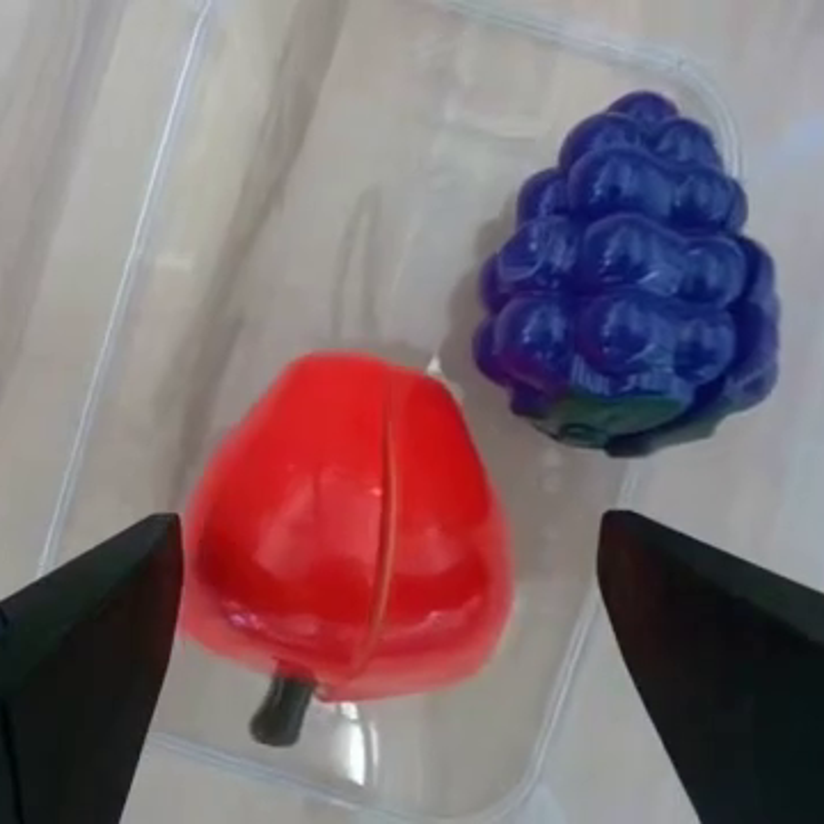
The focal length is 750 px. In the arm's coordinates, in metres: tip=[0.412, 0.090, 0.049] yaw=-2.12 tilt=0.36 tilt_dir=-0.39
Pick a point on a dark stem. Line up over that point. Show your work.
Dark stem: at (275, 724)
Where the gripper would land: (390, 542)
Gap right in the picture ≈ -0.017 m
Gap up in the picture ≈ -0.027 m
Picture right, in the arm's axes = (cos(yaw), sin(yaw)) = (cos(-2.12), sin(-2.12)) = (-0.522, -0.853)
Picture up, in the arm's axes = (-sin(yaw), cos(yaw)) = (0.853, -0.522)
Move = gap right × picture right + gap up × picture up = -0.017 × (-0.522, -0.853) + (-0.027) × (0.853, -0.522) = (-0.014, 0.029) m
Goal = tip + move = (0.412, 0.090) + (-0.014, 0.029) = (0.398, 0.119) m
Length of the move = √((-0.014)² + 0.029²) = 0.032 m
Already lined up (within 0.02 m)? 0.032 ≥ 0.02, so no
